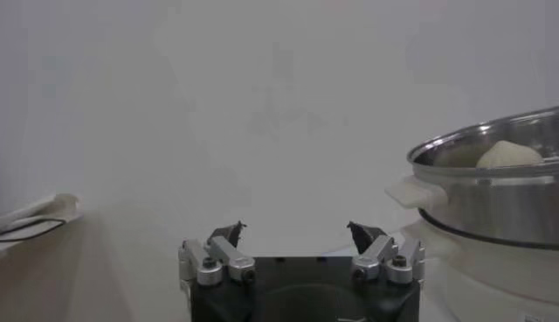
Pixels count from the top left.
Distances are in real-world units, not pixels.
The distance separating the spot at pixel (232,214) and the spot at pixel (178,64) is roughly 13.4 in.
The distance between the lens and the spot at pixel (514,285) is 10.8 in.
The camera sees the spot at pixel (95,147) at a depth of 24.0 in.
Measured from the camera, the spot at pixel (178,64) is 23.0 in away.
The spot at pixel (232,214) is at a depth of 25.6 in.
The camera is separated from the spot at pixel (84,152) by 24.0 in.
